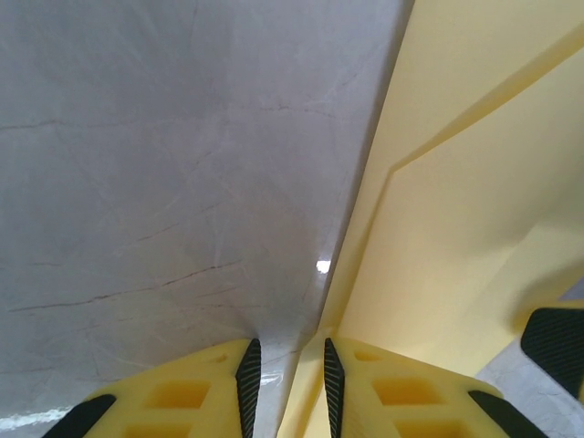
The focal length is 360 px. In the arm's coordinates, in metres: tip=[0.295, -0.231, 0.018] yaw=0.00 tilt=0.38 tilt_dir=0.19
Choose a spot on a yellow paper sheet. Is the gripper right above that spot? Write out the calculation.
Yellow paper sheet: at (469, 205)
Spot straight below the gripper: (285, 348)
Error right in the image ≈ 0.051 m
Error up in the image ≈ 0.035 m
Image right, in the arm's axes = (cos(yaw), sin(yaw)) = (cos(0.00), sin(0.00)) = (1.000, 0.000)
Image up, in the arm's axes = (-sin(yaw), cos(yaw)) = (0.000, 1.000)
Move = error right * image right + error up * image up = 0.051 * (1.000, 0.000) + 0.035 * (0.000, 1.000) = (0.051, 0.035) m
Goal = tip + move = (0.295, -0.231) + (0.051, 0.035) = (0.346, -0.196) m
Distance to move = sqrt(0.051^2 + 0.035^2) = 0.062 m
Lined up (within 0.02 m)? 0.062 >= 0.02, so no
